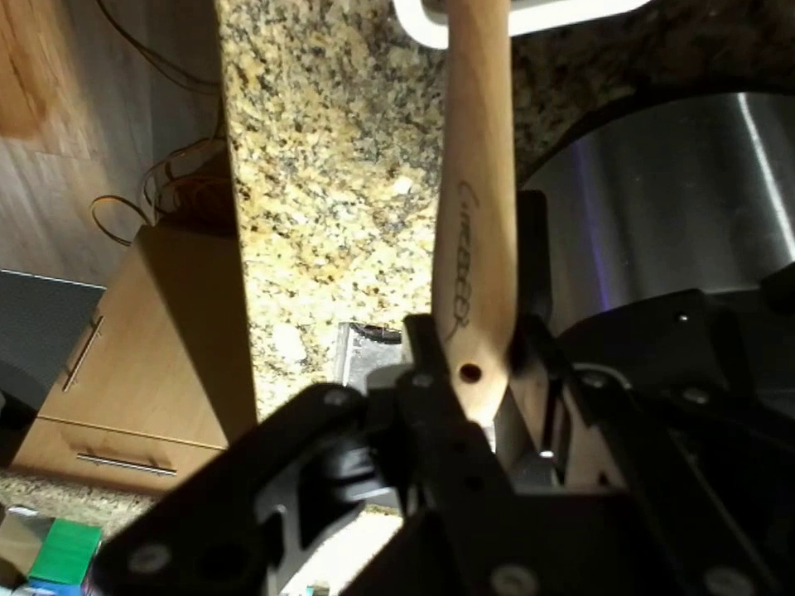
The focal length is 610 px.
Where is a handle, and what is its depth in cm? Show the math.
Position in the image: (474, 270)
Edge pixels: (438, 209), (515, 212)
Size in the image = √((515 − 438)² + (212 − 209)²) = 77 px
True size ≈ 2.1 cm
Distance from the camera = focal length × true size / size in the image = 610 × 2.1 / 77 = 16.6 cm
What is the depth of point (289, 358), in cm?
67.1
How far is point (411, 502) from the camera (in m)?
0.110
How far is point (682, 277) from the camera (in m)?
0.281
